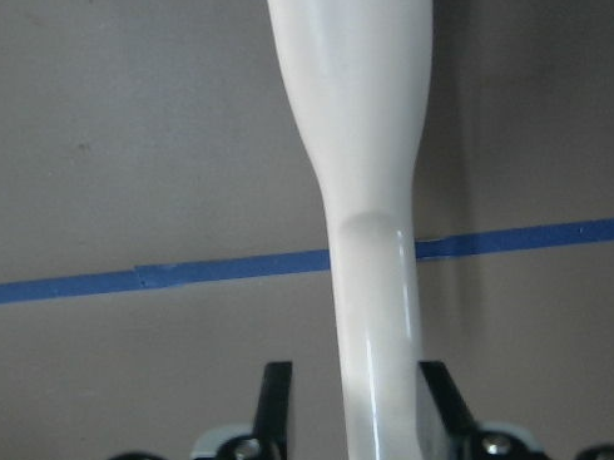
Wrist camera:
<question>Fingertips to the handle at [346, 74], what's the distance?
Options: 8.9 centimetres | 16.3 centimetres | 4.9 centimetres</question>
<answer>8.9 centimetres</answer>
